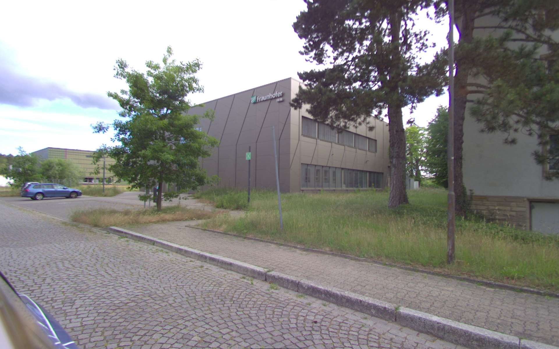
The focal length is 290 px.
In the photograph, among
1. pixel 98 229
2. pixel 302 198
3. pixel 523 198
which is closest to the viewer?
pixel 98 229

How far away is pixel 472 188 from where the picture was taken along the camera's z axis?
15449mm

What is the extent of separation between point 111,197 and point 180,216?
2139 cm

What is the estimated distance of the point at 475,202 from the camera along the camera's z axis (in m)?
15.3

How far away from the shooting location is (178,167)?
1238cm

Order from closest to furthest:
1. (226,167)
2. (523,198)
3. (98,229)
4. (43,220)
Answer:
(98,229)
(43,220)
(523,198)
(226,167)

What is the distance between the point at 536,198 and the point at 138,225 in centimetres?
1753

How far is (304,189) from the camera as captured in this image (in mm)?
25036

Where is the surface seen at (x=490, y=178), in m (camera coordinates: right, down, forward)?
(11.09, 0.25, 14.93)

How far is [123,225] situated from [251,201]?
27.9ft

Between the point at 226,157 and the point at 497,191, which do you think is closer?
the point at 497,191

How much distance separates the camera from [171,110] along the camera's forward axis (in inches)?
516

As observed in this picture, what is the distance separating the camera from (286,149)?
23.9 m

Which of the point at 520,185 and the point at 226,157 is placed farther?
the point at 226,157

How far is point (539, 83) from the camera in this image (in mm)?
7284

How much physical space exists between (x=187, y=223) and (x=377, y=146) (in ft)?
106

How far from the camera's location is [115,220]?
395 inches

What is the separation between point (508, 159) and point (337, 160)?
16.0 metres

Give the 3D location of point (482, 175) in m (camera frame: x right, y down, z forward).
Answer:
(10.84, 0.08, 15.16)

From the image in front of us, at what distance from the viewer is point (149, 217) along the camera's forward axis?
10.5 metres

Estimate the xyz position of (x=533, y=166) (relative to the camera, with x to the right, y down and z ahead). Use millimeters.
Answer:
(12332, -324, 13876)

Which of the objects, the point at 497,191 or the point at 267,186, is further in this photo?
the point at 267,186

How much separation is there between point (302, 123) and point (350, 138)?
9.43 meters
